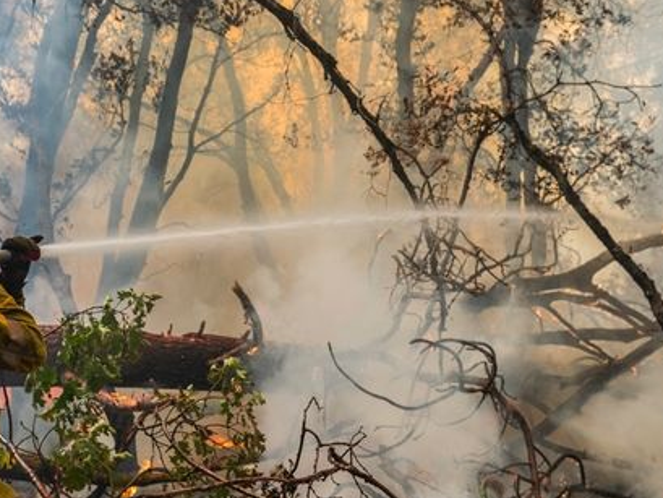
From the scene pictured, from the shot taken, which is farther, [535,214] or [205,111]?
[205,111]

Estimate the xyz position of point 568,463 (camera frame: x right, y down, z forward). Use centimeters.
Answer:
(218, 197, 780)

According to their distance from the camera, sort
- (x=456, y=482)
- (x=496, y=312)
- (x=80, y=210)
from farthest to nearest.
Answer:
(x=80, y=210) > (x=496, y=312) > (x=456, y=482)

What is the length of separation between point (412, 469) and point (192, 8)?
780cm

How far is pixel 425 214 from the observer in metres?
6.55

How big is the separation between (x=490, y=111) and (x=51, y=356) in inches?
168

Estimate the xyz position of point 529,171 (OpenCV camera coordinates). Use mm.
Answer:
(3278, -1295, 13937)

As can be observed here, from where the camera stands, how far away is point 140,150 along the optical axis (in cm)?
2433

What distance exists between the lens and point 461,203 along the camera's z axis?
651 centimetres

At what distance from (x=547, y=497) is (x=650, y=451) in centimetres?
157

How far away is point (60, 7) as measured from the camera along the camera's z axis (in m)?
18.7

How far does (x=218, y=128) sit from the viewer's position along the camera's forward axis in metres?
25.7

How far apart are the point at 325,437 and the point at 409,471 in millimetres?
860

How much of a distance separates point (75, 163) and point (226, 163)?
21.2ft

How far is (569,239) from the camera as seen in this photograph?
27411 millimetres

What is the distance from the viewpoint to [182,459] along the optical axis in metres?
3.80

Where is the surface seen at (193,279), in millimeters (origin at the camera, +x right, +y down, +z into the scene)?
(-3842, 856, 23021)

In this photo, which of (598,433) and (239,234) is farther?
(239,234)

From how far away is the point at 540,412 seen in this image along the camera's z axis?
859 centimetres

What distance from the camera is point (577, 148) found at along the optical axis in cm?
1486

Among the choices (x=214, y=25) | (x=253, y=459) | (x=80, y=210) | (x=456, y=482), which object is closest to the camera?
(x=253, y=459)

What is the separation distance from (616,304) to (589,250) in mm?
23092

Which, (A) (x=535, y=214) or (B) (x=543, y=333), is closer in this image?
(B) (x=543, y=333)
